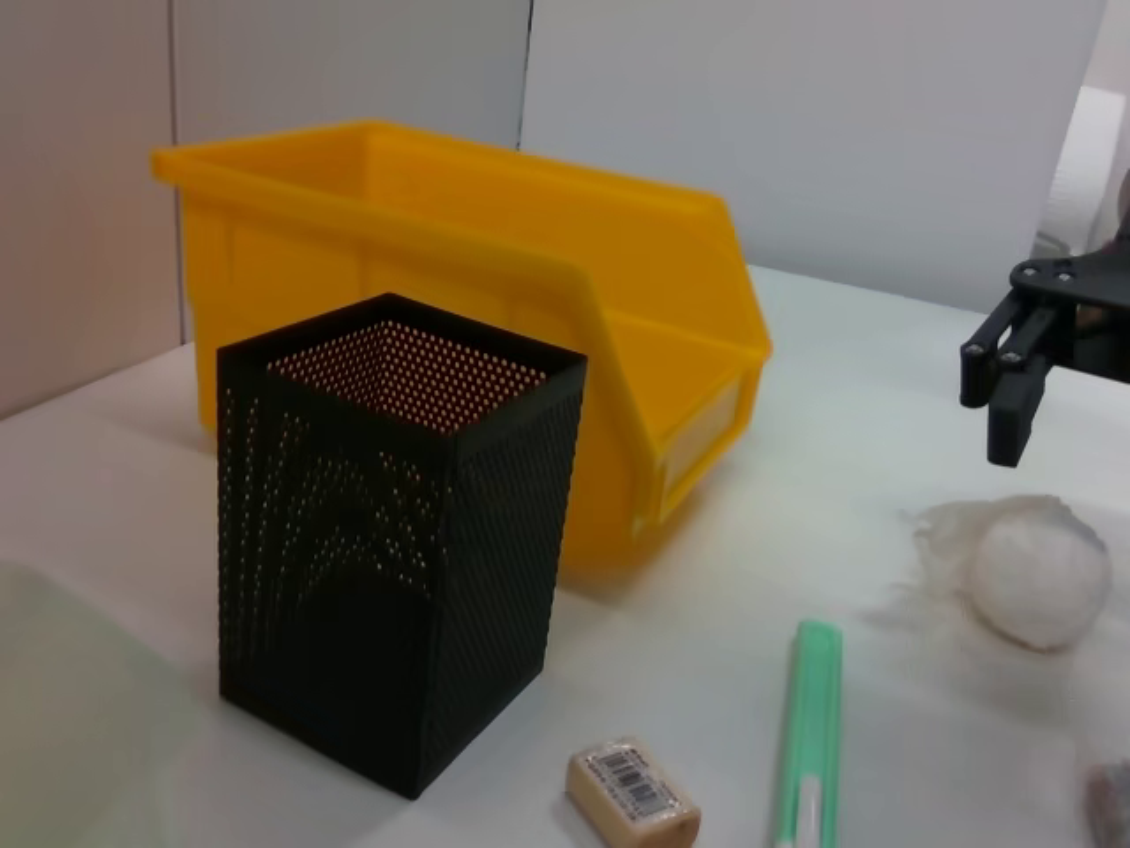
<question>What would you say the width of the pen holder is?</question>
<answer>approx. 3.9 in</answer>
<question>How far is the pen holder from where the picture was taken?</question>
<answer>approx. 10.3 in</answer>
